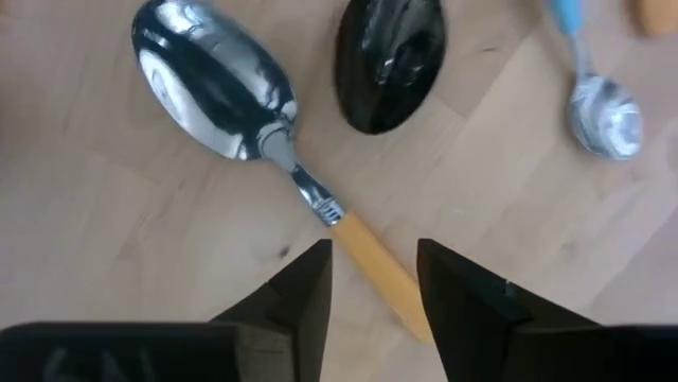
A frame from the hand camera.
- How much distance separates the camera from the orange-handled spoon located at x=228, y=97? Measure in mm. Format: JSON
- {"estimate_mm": 112}
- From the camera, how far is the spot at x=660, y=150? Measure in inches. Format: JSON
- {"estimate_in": 6.9}
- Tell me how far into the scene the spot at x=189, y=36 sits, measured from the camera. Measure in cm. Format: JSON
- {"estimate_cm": 10.2}
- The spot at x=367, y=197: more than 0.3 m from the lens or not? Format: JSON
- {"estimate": false}
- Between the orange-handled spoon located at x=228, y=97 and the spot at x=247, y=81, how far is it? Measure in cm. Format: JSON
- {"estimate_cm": 0.8}
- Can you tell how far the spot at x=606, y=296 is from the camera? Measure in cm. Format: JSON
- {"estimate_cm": 20.3}
